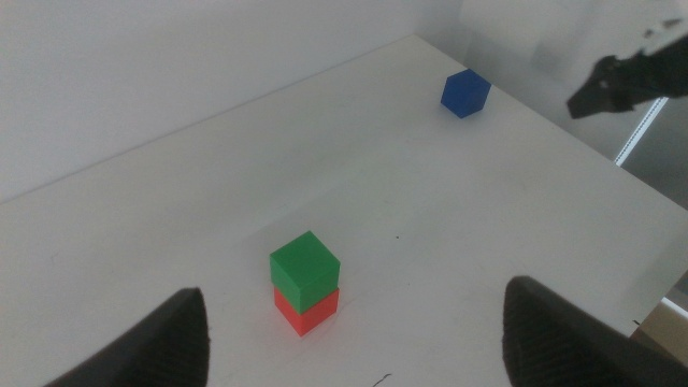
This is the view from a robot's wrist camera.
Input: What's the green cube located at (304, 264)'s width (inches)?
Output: ~2.5 in.
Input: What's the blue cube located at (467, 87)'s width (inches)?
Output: ~3.0 in.
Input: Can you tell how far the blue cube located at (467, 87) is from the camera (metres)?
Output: ~0.796 m.
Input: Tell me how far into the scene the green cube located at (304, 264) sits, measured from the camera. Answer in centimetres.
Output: ~47.0 cm.
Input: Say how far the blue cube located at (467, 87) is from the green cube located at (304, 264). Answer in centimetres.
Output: ~47.1 cm.
